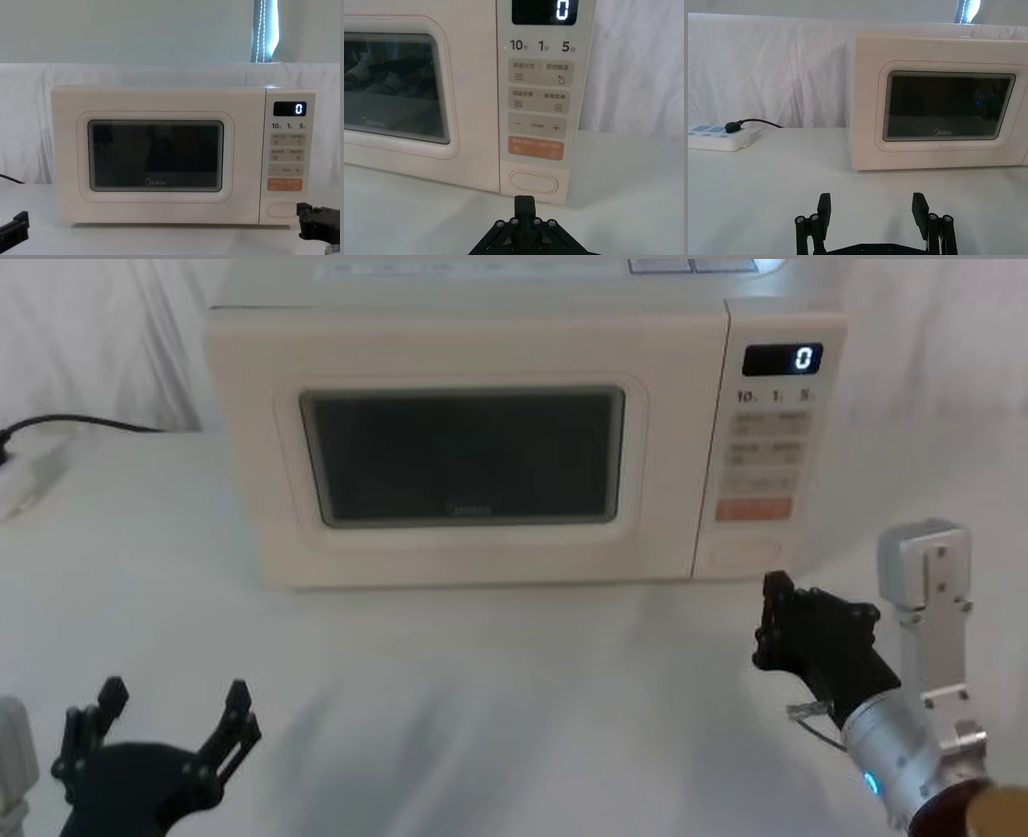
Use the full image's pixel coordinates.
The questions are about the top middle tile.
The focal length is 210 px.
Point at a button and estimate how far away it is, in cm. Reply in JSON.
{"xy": [534, 181], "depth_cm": 24.1}
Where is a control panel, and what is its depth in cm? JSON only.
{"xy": [539, 100], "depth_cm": 19.8}
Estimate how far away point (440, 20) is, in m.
0.190
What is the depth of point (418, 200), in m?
0.269
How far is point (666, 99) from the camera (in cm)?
46.7
